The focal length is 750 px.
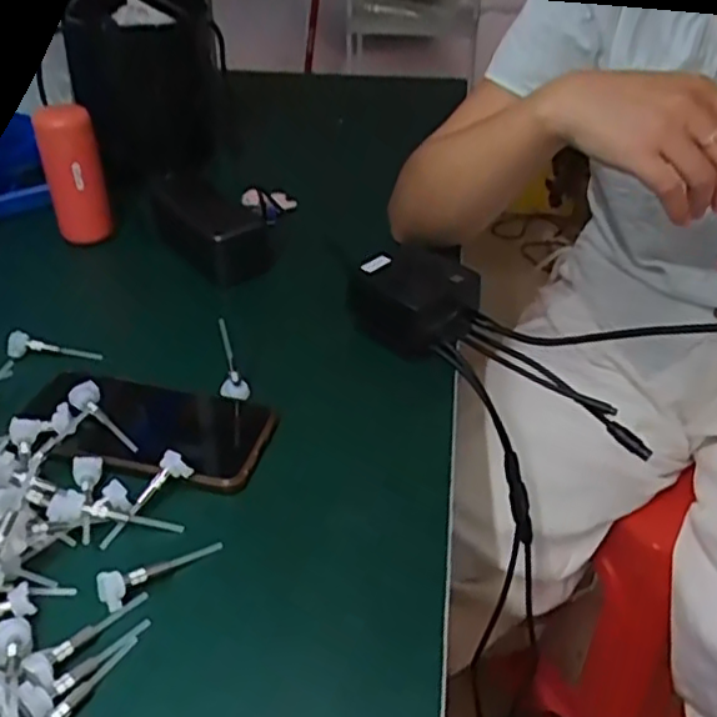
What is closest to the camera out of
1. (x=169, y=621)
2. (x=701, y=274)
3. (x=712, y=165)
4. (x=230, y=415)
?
(x=169, y=621)

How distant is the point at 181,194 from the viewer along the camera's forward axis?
0.687 m

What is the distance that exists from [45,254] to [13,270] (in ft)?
0.116

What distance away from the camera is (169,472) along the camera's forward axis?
442mm

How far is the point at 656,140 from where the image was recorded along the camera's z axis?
456 millimetres

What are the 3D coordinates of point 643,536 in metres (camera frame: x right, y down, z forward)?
(0.288, 0.180, 0.757)

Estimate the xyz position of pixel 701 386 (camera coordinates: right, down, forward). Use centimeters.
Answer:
(33.6, 2.8, 73.4)

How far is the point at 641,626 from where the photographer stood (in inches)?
32.47

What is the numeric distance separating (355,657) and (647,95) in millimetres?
357

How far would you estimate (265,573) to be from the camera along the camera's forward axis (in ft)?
1.351

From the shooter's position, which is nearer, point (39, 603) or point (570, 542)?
point (39, 603)

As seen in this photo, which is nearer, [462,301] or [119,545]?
[119,545]

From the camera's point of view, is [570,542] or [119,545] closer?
[119,545]

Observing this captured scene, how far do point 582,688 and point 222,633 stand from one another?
2.203 ft

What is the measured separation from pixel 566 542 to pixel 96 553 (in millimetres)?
504

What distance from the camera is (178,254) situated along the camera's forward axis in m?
0.672

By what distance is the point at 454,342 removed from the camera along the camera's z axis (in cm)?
56.2

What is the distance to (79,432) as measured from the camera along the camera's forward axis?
496 millimetres

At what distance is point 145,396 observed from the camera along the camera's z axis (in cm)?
52.1

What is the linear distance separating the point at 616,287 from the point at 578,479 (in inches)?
7.78

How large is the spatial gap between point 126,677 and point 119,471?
0.139m

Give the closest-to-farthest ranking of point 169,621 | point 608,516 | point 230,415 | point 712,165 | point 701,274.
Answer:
point 169,621
point 712,165
point 230,415
point 701,274
point 608,516

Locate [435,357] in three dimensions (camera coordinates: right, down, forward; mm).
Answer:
(56, 0, 546)
